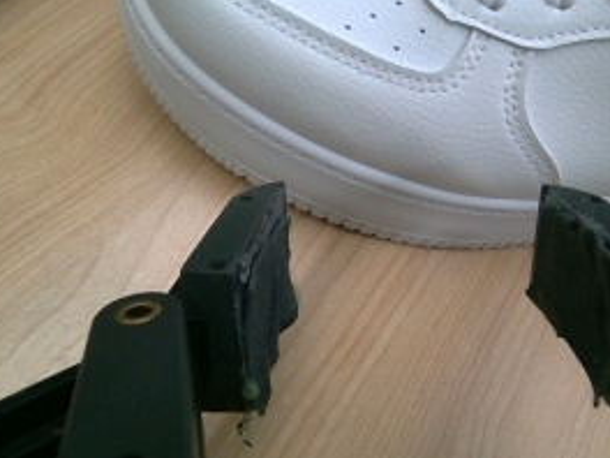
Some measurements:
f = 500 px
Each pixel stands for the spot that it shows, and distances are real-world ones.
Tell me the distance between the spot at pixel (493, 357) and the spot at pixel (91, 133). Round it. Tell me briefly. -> Estimated: 14 cm.
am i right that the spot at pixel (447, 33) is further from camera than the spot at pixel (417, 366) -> no
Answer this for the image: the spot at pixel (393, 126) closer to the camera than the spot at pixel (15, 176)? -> yes
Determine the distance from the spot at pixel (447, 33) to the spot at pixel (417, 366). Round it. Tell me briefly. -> Approximately 9 cm.
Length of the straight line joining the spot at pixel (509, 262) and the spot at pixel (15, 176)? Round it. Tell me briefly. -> Best guess: 15 cm.
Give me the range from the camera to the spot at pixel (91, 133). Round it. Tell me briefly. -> Roughly 15 cm from the viewpoint.
